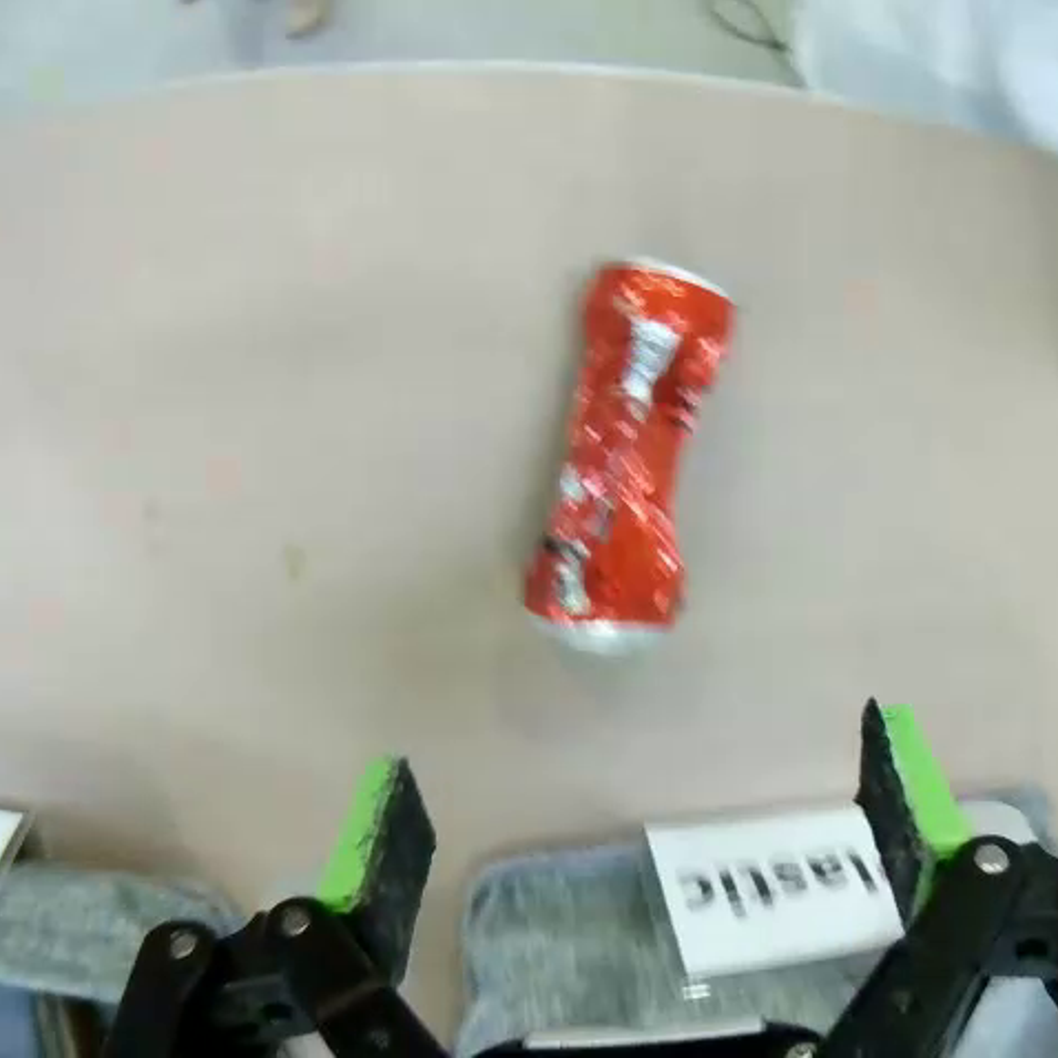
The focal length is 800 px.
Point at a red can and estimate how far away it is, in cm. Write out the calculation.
Pixel: (607, 569)
Edge pixels: (592, 649), (670, 267)
Span in the image = √((670 - 592)² + (649 - 267)²) = 390 px
Real span ≈ 12.7 cm
Depth = focal length × real span / span in the image = 800 × 12.7 / 390 = 26.1 cm
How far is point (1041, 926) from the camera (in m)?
0.08
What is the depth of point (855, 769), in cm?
32.6
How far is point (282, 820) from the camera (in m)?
0.29
